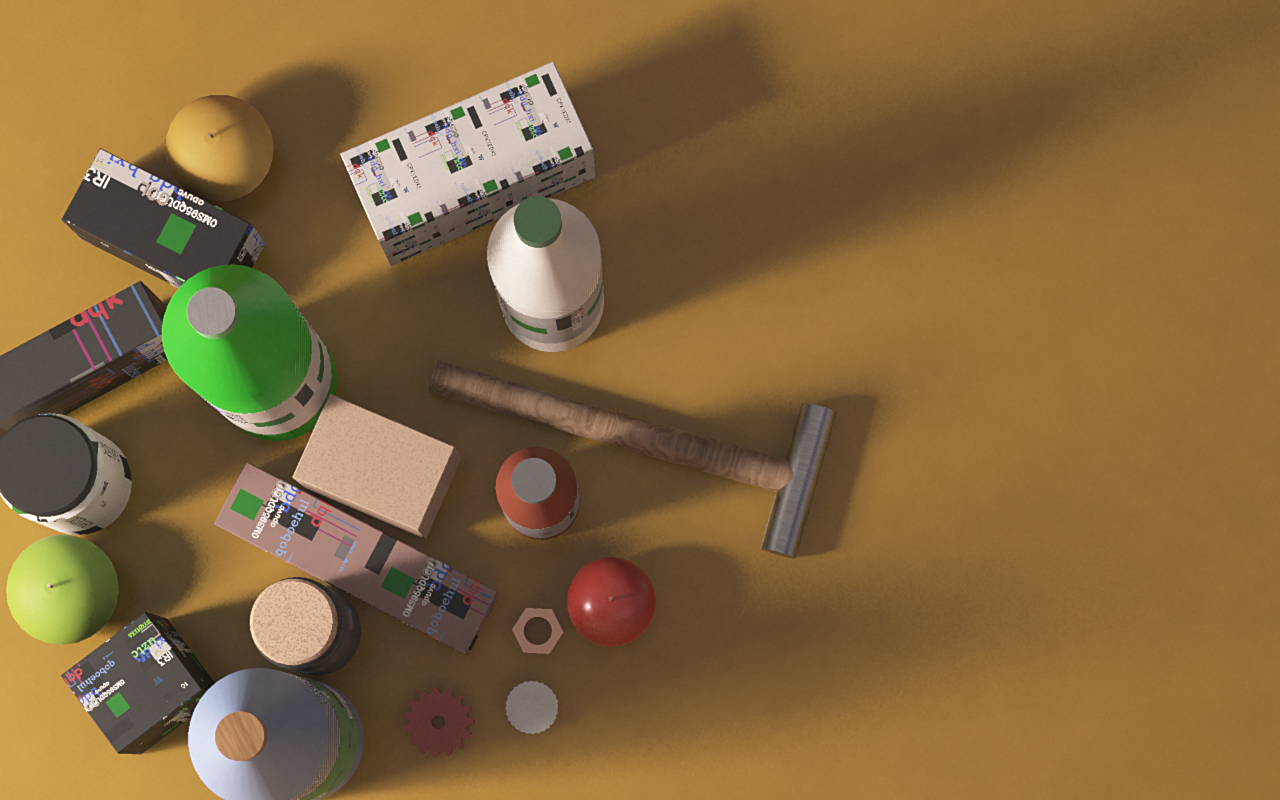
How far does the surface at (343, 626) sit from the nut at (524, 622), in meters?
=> 0.16
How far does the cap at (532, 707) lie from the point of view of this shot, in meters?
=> 1.93
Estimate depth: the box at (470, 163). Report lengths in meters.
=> 1.90
